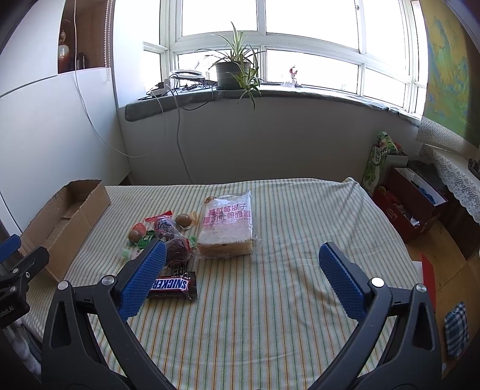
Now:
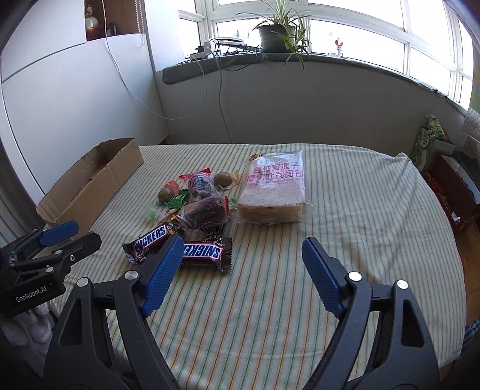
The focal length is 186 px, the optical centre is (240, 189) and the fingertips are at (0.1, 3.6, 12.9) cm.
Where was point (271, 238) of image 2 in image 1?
[228, 269]
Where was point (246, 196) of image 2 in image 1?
[203, 236]
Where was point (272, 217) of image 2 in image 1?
[227, 252]
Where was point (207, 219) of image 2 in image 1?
[173, 257]
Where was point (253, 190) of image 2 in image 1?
[209, 230]
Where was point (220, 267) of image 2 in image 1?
[188, 296]
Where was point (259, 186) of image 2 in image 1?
[213, 226]
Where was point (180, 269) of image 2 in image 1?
[156, 300]
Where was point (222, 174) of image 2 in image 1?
[182, 216]
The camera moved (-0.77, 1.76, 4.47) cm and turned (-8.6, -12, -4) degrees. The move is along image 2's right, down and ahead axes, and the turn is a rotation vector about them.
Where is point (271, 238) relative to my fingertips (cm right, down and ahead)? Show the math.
Same point in image 1: (228, 269)
Lens distortion: small
Corrected for the turn = (228, 269) rotated by (8.6, 12, 4) degrees = (262, 238)
Disparity in x = 262 - 271 = -9 px, too small to triangulate
Estimated depth ≈ 21.2 cm
Right of the camera ≈ 3.6 cm
Down from the camera ≈ 5.8 cm
From the fingertips = (right, down, depth) - fingertips = (3.6, 5.8, 21.2) - (0.1, 3.6, 12.9) = (3.5, 2.2, 8.3) cm
Between the fingers? no
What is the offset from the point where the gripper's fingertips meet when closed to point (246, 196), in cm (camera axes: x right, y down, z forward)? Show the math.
Same point in image 1: (203, 236)
Lens distortion: small
Corrected for the turn = (203, 236) rotated by (8.6, 12, 4) degrees = (241, 205)
Disparity in y = 205 - 196 = 9 px, too small to triangulate
Estimated depth ≈ 23.0 cm
Right of the camera = (x - centre x) × depth / focal length = (246 - 240) × 23.0 / 186 = 0.7 cm
Down from the camera = (y - centre y) × depth / focal length = (196 - 189) × 23.0 / 186 = 0.9 cm
From the fingertips = (right, down, depth) - fingertips = (0.7, 0.9, 23.0) - (0.1, 3.6, 12.9) = (0.6, -2.7, 10.1) cm
Between the fingers? no
